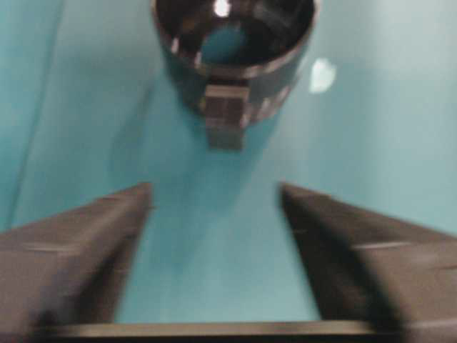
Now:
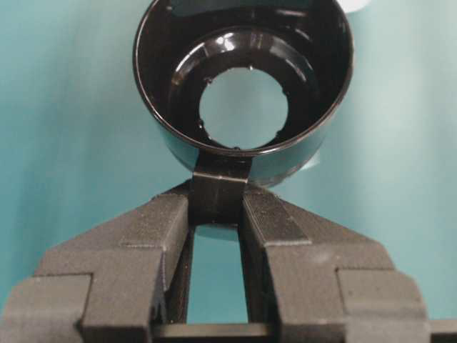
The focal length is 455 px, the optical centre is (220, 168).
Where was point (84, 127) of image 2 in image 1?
out of view
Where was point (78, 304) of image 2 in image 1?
moved
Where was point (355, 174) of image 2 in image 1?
out of view
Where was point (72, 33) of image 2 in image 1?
out of view
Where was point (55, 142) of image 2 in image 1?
out of view
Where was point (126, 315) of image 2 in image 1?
on the gripper
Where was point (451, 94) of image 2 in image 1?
out of view
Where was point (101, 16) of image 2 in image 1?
out of view
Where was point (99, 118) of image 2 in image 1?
out of view
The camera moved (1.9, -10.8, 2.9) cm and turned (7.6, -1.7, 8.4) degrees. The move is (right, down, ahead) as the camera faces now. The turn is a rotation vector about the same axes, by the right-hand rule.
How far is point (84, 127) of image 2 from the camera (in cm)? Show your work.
In image 1: out of view, so can't triangulate
Depth by eye ≈ 28.2 cm
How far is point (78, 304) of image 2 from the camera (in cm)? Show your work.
In image 1: it moved, so can't triangulate
Depth by eye ≈ 8.9 cm
